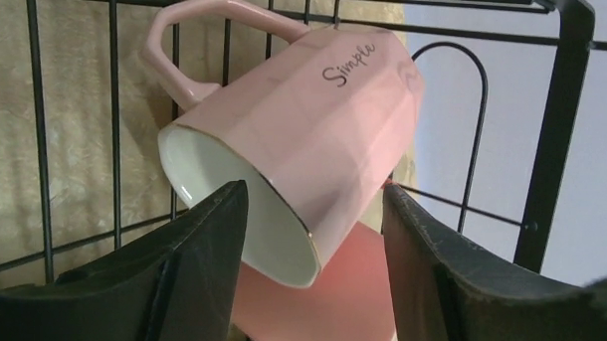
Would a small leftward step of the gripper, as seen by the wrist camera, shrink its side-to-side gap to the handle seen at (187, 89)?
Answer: Yes.
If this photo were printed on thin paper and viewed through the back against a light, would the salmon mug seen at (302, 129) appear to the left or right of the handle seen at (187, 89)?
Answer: Left.
